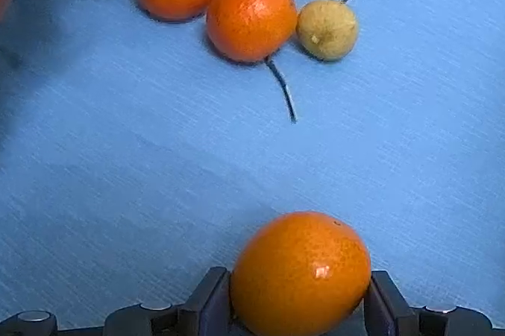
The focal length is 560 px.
To reach where the blue cloth at (x=157, y=129) sits, must the orange kumquat at (x=300, y=276) move closer to the camera or farther from the camera?
A) farther
B) closer
-> A
Looking at this image, is the orange kumquat at (x=300, y=276) narrow enough for a gripper whose fingers open to 74 mm?
A) Yes
B) No
-> A
If someone slid the orange kumquat at (x=300, y=276) over to the pale yellowish fruit at (x=328, y=28), would it travel up or down in the frame?
A) down
B) up
-> B
Which way does the blue cloth at (x=157, y=129) have to go in the picture to reach the pale yellowish fruit at (x=328, y=28)? Up or down?
A) up
B) down
-> A
From the camera's view, to reach the blue cloth at (x=157, y=129), which way must the pale yellowish fruit at (x=328, y=28) travel horizontally?
A) right
B) left
-> B
